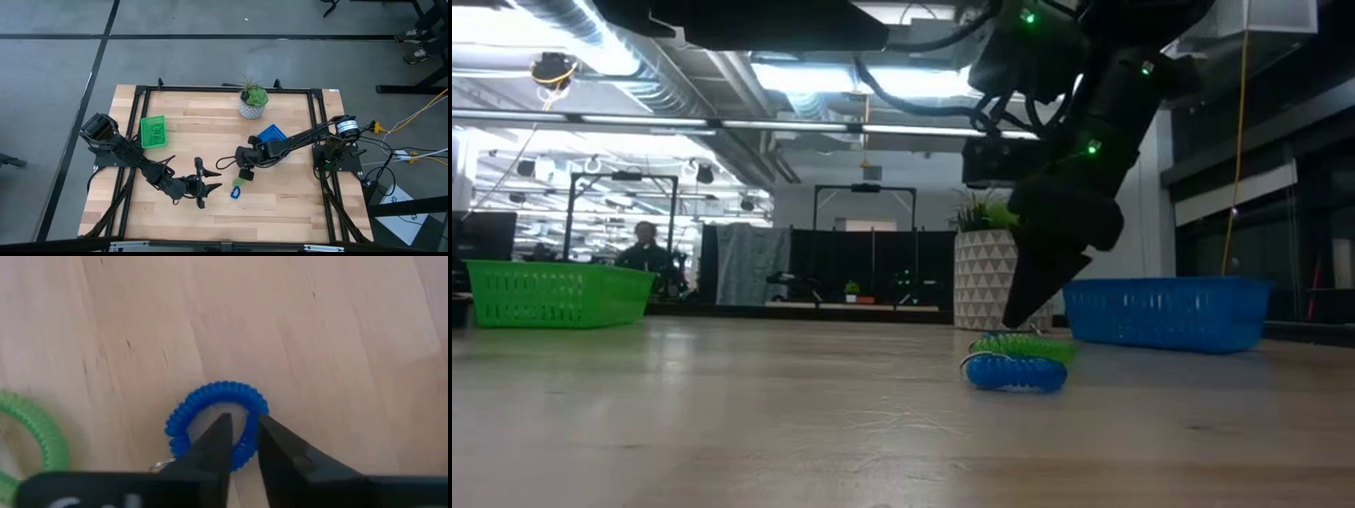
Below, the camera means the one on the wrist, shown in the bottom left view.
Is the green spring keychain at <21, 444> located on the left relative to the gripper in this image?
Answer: Yep.
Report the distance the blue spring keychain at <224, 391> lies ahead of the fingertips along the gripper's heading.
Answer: Approximately 0.011 m.
